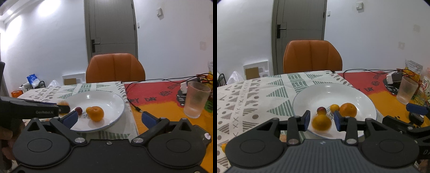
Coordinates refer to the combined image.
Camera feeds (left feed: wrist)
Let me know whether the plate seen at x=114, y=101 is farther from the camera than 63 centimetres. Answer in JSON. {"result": false}
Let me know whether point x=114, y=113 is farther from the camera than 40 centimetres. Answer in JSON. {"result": false}
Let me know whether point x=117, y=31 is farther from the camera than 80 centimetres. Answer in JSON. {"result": true}
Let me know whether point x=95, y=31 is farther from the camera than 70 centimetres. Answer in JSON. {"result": true}
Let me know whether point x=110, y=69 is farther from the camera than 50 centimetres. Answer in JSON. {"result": true}
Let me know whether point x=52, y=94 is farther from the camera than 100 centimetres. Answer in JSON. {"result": false}
